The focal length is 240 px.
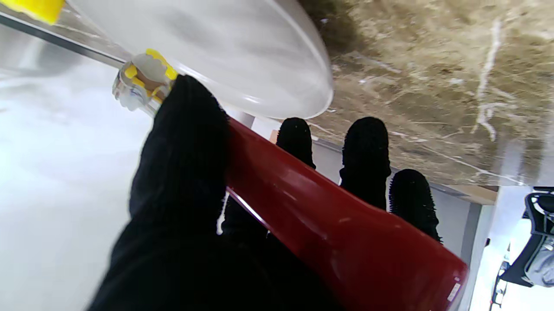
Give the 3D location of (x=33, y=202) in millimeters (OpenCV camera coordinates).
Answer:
(-514, 91, 483)

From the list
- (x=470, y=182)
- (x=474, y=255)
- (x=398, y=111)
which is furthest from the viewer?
(x=474, y=255)

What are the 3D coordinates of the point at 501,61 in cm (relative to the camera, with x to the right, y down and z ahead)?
(14.7, -6.5, 15.4)

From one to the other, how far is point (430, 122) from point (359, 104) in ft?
0.26

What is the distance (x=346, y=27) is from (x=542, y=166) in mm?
284

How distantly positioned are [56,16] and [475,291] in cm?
94.2

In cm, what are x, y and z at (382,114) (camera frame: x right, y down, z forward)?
(12.4, -5.4, 28.5)

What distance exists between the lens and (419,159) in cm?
38.9

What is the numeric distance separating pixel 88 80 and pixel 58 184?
0.768ft

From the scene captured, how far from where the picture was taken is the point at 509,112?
0.649 feet

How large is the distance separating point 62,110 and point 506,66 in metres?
0.72

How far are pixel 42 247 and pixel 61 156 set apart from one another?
187 millimetres

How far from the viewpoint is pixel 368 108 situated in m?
0.28

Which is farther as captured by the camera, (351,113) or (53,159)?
(53,159)

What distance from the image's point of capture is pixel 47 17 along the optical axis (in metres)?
0.23

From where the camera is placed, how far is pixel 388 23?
0.16 m

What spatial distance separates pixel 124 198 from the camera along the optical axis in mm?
501

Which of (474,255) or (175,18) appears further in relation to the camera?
(474,255)

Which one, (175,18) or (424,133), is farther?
(424,133)

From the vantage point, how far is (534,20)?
0.12 meters

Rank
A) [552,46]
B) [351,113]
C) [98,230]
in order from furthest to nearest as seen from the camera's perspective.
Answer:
1. [98,230]
2. [351,113]
3. [552,46]

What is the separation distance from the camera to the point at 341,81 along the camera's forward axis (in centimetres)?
24.7

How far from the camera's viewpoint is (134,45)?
266mm
